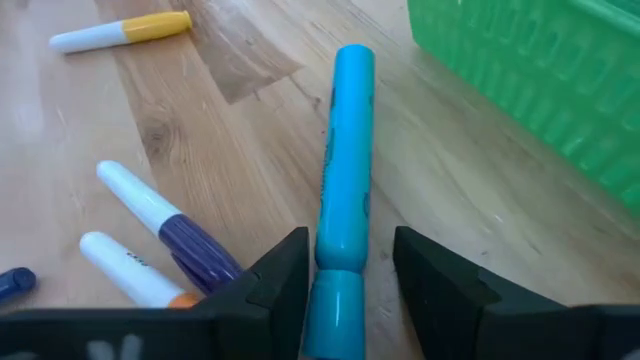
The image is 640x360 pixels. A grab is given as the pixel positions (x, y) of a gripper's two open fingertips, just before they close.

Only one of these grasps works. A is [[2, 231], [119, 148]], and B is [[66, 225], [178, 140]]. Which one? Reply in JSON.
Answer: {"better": "B", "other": "slips"}

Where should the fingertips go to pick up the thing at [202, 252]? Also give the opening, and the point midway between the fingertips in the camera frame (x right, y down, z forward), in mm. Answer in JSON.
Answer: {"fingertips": [[84, 328], [209, 176]], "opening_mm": 67, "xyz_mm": [-63, 24, 122]}

